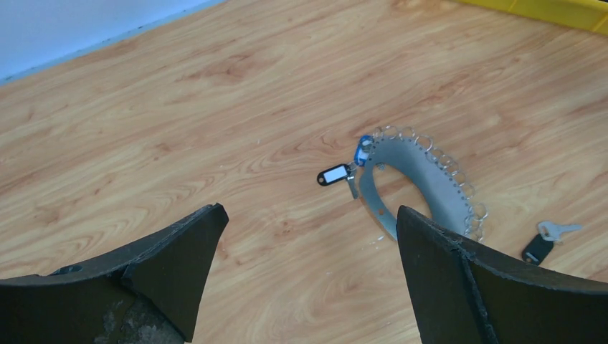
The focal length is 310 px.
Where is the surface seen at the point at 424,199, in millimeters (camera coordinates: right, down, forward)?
(153, 33, 411)

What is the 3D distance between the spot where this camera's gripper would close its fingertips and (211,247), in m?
0.046

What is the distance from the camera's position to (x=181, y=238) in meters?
0.104

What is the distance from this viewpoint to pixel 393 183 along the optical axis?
42.1 centimetres

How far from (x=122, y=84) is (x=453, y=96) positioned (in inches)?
20.91

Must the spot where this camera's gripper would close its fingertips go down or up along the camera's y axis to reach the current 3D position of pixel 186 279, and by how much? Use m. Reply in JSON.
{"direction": "down", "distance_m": 0.019}

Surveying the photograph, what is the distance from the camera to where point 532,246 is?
37.9 cm

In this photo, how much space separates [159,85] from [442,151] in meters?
0.453

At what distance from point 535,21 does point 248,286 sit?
59.8 centimetres

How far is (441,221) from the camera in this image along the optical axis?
1.298 ft

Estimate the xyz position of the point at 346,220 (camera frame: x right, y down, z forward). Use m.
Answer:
(0.049, 0.060, 0.409)

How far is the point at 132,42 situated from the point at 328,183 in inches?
17.12

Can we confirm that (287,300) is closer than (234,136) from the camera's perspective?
Yes

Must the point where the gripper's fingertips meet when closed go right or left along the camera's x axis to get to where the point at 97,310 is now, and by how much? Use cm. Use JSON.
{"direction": "left", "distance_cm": 4.2}

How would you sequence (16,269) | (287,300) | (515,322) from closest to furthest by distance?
1. (515,322)
2. (287,300)
3. (16,269)

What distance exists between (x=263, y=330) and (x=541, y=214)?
38.0cm

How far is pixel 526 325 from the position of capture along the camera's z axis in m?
0.061

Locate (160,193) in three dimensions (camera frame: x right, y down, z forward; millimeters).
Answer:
(-213, 26, 441)

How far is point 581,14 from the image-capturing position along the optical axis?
1.498ft

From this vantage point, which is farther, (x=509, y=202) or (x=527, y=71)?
(x=527, y=71)

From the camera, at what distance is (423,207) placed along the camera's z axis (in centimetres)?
40.8

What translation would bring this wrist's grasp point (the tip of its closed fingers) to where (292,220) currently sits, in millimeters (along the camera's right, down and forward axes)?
(-22, 43, 265)

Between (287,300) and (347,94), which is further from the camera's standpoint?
(347,94)

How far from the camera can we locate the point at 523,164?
41.8 centimetres

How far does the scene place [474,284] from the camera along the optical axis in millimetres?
80

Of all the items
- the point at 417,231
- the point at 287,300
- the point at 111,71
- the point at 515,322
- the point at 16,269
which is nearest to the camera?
the point at 515,322

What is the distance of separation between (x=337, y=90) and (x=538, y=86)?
0.978 ft
